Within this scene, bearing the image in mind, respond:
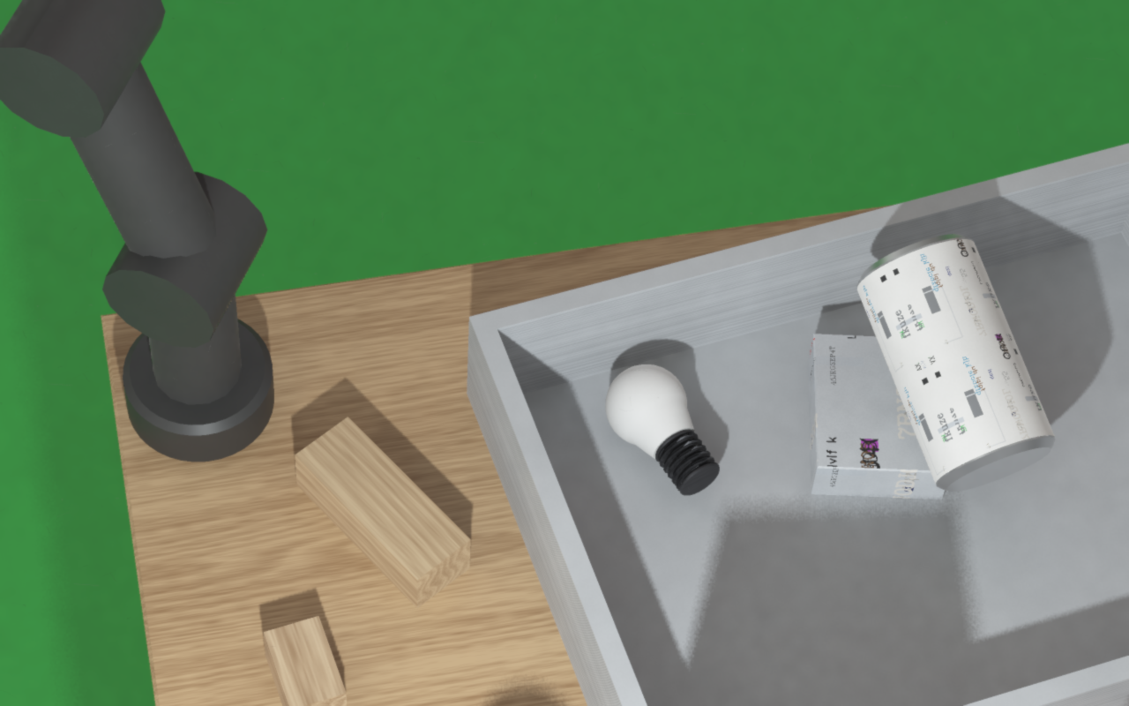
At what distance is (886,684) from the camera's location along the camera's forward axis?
5.063 feet

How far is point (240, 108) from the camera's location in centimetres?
279.1

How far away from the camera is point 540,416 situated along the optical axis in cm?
162.3

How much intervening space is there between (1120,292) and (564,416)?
32.6 centimetres

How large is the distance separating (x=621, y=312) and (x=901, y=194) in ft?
3.988

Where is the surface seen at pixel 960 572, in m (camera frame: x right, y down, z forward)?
(0.209, 0.116, 1.581)

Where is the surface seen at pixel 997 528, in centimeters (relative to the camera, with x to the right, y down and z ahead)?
(23.1, 9.3, 159.7)

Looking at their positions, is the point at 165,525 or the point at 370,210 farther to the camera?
the point at 370,210

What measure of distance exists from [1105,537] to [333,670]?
0.419 meters

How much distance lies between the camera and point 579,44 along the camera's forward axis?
9.354 feet

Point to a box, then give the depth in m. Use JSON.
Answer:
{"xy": [861, 424], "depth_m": 1.595}

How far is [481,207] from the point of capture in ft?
8.994

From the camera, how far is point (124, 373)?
159.1cm

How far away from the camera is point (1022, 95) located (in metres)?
2.841

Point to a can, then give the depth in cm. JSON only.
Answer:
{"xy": [955, 363], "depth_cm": 153.6}

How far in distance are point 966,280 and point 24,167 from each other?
4.563 ft

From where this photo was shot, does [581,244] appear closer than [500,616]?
No

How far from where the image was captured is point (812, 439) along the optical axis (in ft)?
5.268

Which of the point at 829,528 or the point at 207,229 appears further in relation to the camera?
the point at 829,528
